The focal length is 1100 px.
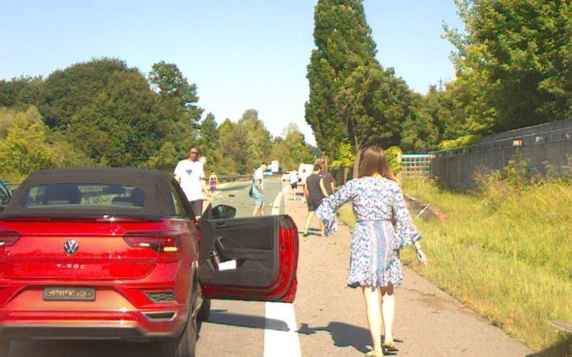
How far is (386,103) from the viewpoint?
54.6 metres

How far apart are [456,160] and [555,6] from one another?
11.1 metres

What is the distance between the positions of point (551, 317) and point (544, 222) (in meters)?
12.6

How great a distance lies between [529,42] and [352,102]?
24537mm

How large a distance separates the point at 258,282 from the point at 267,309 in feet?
6.30

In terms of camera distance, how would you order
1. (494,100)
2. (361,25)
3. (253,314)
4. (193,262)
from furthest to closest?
(361,25)
(494,100)
(253,314)
(193,262)

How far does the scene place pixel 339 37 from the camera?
65.3m

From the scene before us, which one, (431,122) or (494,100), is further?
(431,122)

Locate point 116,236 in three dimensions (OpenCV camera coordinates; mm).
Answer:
(-1262, 418, 8256)

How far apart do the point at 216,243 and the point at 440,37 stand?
118 ft

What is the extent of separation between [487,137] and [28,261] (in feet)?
96.9

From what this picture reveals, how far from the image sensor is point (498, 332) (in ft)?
35.3

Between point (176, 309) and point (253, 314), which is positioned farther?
point (253, 314)

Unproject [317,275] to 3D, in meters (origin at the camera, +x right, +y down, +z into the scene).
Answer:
(0.47, 1.39, 16.45)

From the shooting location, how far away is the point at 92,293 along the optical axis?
27.5ft

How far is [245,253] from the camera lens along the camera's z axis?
34.7ft

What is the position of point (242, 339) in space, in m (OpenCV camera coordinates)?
(-0.40, 1.42, 10.19)

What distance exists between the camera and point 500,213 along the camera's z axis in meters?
27.1

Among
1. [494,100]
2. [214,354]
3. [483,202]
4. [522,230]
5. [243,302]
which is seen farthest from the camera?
[494,100]

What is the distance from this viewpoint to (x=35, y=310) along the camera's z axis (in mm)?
8256

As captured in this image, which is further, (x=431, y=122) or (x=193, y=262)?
(x=431, y=122)

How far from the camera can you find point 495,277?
13.8 m

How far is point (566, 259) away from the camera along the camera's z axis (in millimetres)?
18058
